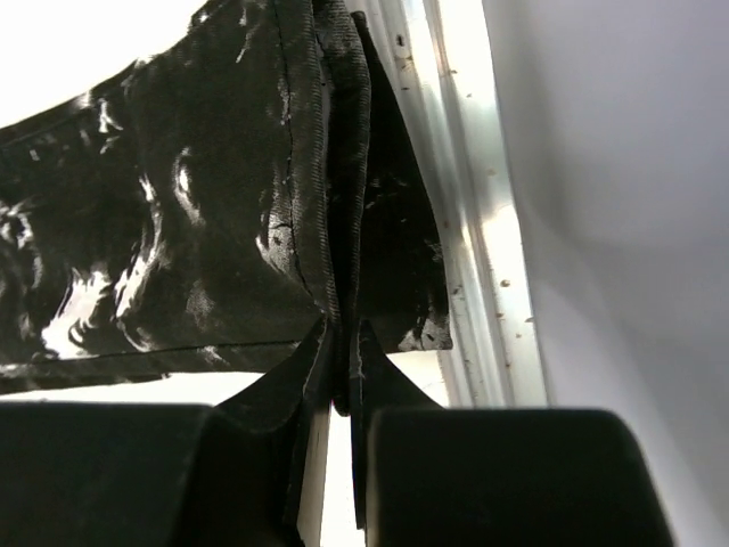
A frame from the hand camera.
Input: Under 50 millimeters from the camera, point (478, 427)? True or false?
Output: True
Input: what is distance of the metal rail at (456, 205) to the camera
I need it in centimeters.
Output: 22.0 centimeters from the camera.
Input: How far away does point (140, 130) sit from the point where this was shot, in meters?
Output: Depth: 0.209 meters.
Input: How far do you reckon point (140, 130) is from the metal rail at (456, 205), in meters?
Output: I get 0.155 meters.
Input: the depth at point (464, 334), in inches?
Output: Roughly 9.6 inches.
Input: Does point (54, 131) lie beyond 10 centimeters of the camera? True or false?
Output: True
